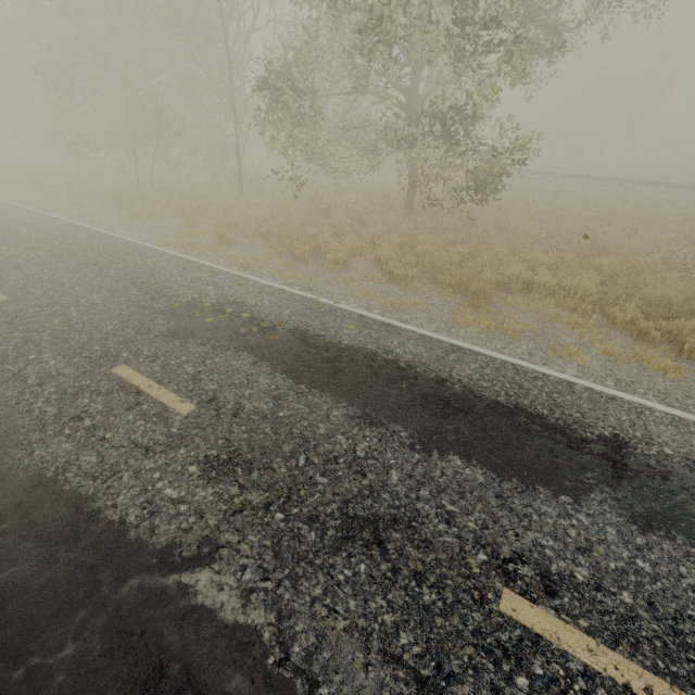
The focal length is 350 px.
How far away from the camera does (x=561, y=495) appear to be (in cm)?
333

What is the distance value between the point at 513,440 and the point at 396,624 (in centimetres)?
232

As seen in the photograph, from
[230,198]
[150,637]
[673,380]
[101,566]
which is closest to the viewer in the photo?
[150,637]

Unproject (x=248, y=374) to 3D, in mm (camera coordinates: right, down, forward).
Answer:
(-1339, 359, 4684)

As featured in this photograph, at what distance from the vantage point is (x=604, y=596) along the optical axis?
2605 millimetres

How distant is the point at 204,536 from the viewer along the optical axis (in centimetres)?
285

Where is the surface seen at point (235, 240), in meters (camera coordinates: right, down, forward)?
(-3.33, -3.16, 10.28)

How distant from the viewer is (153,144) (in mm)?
16062

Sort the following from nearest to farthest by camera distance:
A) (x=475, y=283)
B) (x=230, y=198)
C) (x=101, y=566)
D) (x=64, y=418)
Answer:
(x=101, y=566) < (x=64, y=418) < (x=475, y=283) < (x=230, y=198)

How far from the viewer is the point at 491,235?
12.2 metres

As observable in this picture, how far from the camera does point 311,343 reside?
5461 millimetres

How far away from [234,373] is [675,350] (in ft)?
24.9

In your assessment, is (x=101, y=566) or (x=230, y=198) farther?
(x=230, y=198)

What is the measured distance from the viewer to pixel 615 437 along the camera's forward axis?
408cm

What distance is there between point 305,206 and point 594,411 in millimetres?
12401

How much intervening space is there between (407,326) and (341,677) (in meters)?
4.89

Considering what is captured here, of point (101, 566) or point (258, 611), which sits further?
point (101, 566)

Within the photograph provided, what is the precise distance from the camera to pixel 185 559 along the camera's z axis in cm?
270

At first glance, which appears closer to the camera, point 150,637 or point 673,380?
point 150,637

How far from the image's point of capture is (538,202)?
16969 mm

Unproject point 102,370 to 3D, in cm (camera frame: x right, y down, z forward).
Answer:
(-323, 31, 459)

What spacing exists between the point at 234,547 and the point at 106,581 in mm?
898
